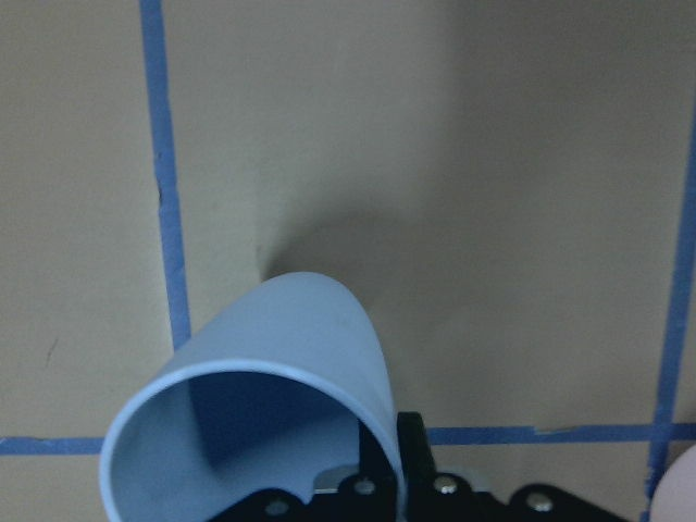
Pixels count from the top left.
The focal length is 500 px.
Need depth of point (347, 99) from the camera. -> ~215 mm
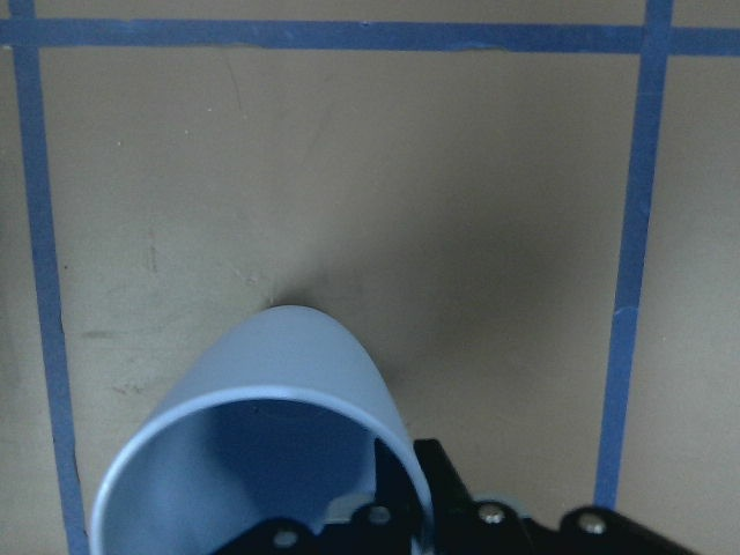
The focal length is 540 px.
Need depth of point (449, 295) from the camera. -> ~219 mm
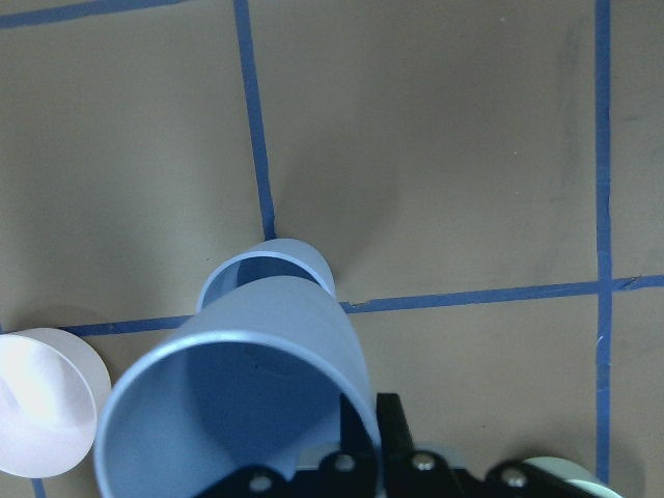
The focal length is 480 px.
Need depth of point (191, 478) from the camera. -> ~178 mm
